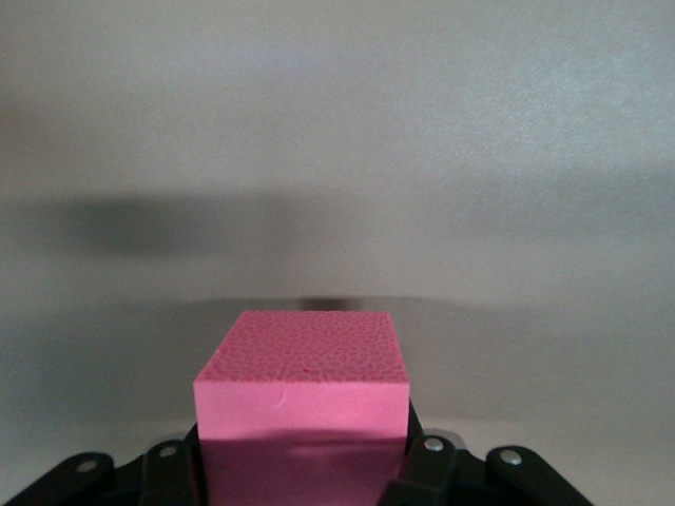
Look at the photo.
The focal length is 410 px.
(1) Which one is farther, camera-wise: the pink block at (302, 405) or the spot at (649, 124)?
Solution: the spot at (649, 124)
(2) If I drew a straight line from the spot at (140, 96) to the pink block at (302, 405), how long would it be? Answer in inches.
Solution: 6.3 inches
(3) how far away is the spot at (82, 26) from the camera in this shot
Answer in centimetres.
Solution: 18.0 centimetres
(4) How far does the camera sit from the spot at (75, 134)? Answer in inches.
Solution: 7.5 inches
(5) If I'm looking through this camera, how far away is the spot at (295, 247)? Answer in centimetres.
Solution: 19.4 centimetres
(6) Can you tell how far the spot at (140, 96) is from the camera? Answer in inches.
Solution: 7.3 inches
